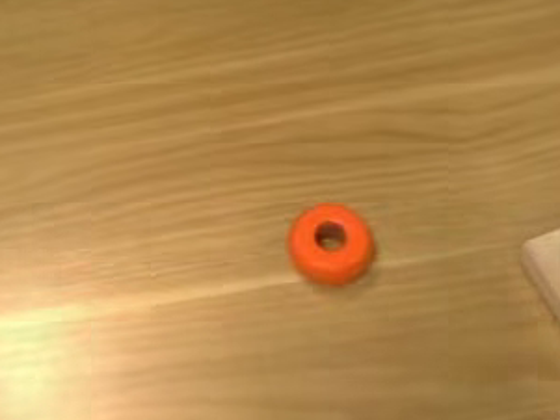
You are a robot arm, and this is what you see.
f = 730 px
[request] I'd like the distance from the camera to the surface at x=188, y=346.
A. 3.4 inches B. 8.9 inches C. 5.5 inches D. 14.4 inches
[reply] D
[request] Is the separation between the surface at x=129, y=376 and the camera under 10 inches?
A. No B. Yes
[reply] A
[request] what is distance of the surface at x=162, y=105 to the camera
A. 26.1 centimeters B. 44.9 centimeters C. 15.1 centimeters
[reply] B
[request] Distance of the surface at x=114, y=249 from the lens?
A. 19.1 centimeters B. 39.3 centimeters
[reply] B
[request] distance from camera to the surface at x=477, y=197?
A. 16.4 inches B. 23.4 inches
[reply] A
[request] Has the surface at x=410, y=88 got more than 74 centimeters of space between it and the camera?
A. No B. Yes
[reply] A
